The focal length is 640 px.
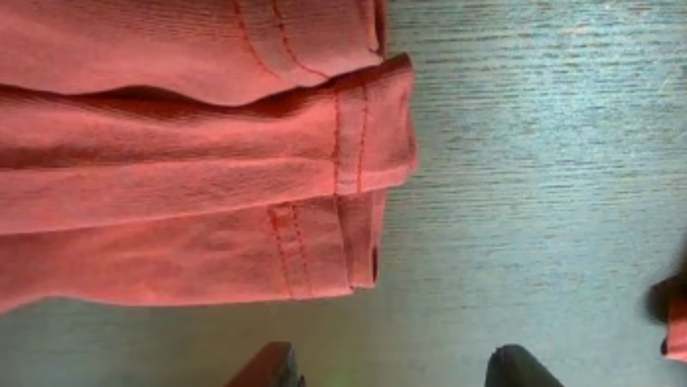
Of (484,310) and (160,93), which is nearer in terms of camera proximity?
(160,93)

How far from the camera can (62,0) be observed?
4.28 inches

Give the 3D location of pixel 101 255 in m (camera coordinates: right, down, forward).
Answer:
(-0.068, 0.017, 0.188)

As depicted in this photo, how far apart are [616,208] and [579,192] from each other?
0.017m

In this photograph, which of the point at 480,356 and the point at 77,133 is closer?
the point at 77,133

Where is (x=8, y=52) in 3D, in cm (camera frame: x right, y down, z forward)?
(-6.2, -2.6, 12.2)

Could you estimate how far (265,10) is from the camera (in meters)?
0.107

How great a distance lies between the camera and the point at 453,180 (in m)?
0.194

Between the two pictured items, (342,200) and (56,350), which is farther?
(56,350)

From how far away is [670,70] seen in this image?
16.4 centimetres

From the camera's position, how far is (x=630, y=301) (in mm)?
250

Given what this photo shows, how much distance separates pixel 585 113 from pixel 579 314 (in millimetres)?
112

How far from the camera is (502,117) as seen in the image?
0.574 feet

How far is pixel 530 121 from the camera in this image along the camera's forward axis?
0.579 ft

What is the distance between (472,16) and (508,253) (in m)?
0.101

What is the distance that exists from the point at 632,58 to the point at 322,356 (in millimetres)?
175

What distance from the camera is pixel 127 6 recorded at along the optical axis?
0.356 feet

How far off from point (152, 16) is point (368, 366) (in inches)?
8.10

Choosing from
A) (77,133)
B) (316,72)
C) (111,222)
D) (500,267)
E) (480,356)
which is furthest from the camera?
(480,356)

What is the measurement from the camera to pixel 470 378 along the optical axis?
29.4 centimetres

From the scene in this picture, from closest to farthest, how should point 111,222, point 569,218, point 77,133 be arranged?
point 77,133, point 111,222, point 569,218

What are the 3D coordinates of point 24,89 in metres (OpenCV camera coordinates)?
(-0.065, -0.021, 0.135)

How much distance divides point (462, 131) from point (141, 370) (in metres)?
0.177
